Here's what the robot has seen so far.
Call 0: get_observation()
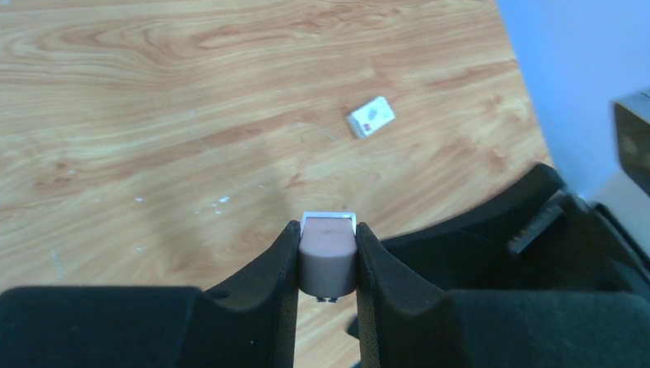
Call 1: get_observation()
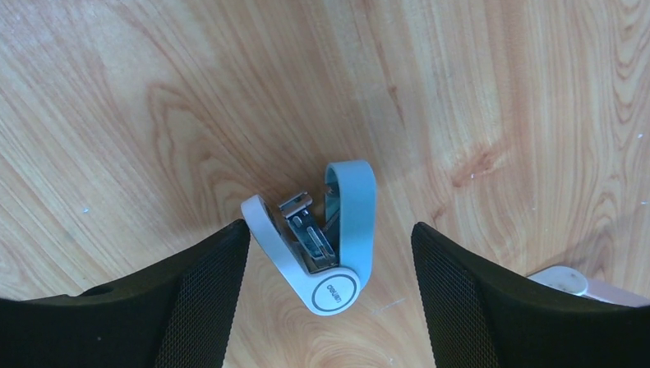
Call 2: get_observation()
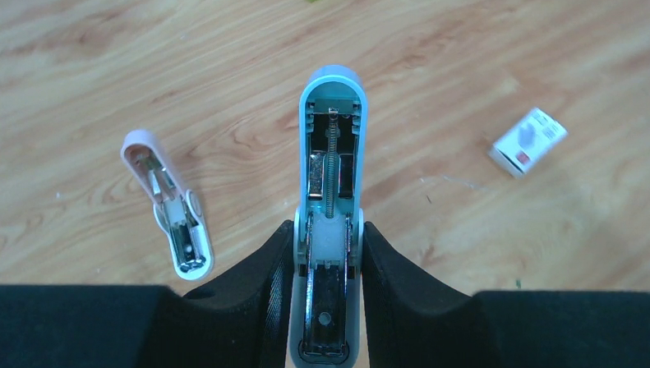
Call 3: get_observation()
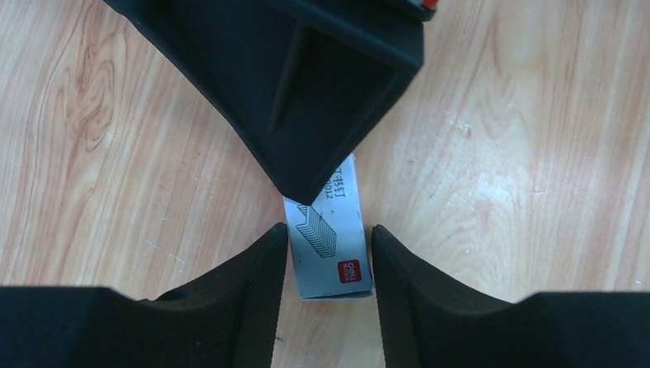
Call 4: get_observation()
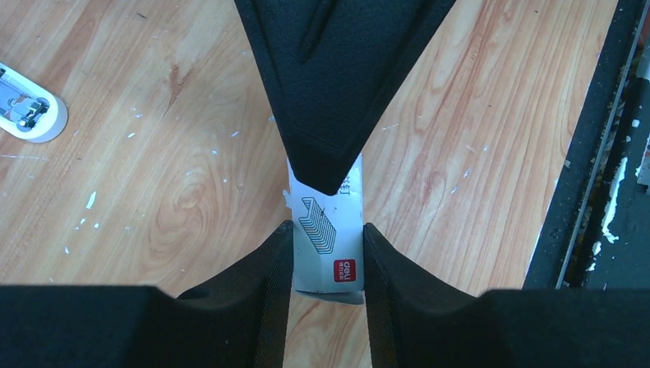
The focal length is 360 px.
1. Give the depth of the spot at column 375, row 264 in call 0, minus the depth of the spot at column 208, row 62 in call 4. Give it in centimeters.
-9.5 centimetres
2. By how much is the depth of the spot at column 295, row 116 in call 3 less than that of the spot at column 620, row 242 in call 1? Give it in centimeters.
16.0 centimetres
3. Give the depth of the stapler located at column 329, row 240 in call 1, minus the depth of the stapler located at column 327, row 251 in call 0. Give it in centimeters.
2.7 centimetres
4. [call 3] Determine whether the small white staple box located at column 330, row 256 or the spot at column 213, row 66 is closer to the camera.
the spot at column 213, row 66
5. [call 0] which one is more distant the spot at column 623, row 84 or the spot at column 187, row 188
the spot at column 623, row 84
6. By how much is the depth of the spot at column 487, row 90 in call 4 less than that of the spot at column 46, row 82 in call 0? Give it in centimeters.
8.5 centimetres
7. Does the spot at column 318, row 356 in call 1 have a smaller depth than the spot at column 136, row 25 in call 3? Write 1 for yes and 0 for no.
0
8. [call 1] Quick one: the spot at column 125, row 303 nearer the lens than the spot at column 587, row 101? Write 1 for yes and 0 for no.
1
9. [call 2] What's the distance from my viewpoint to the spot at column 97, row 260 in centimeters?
27.2 centimetres
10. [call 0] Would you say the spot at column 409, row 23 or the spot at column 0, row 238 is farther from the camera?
the spot at column 409, row 23
